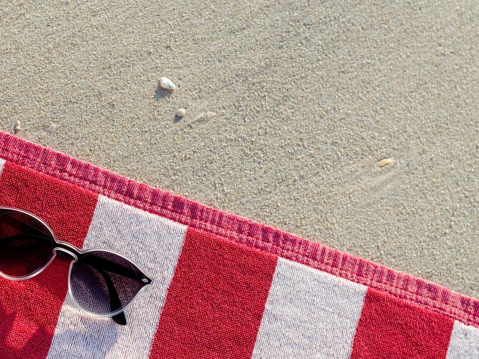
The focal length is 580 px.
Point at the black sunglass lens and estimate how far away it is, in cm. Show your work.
Location: (104, 282)
Edges: (70, 280), (142, 285)
Size in pixels = sqrt((142 - 70)^2 + (285 - 280)^2) = 72 px
Real size ≈ 6.0 cm
Depth = focal length * real size / size in pixels = 580 * 6.0 / 72 = 48.3 cm
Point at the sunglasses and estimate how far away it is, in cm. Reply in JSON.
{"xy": [40, 248], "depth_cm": 48.4}
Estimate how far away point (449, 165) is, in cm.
53.8
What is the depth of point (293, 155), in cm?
52.8
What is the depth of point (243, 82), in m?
0.53
